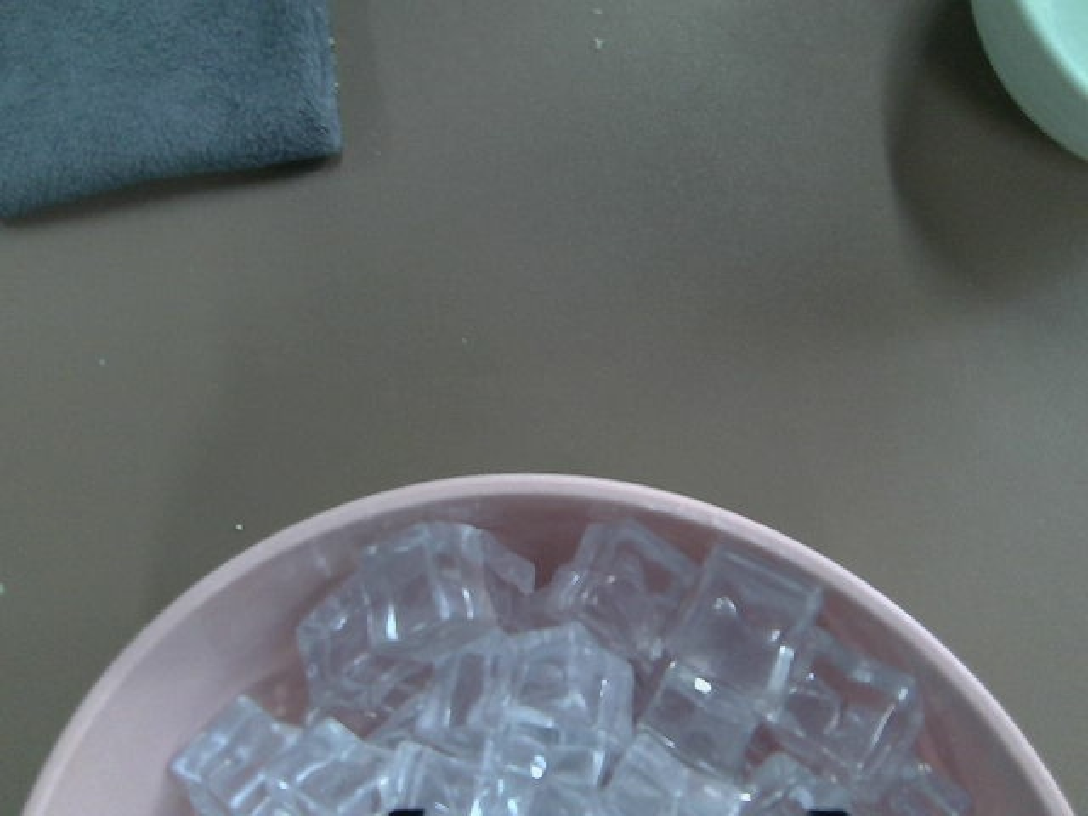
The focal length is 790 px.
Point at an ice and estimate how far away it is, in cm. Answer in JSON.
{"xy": [745, 619], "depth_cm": 15.3}
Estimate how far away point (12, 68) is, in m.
0.24
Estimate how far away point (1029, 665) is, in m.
0.22
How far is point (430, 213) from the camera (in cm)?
24.0
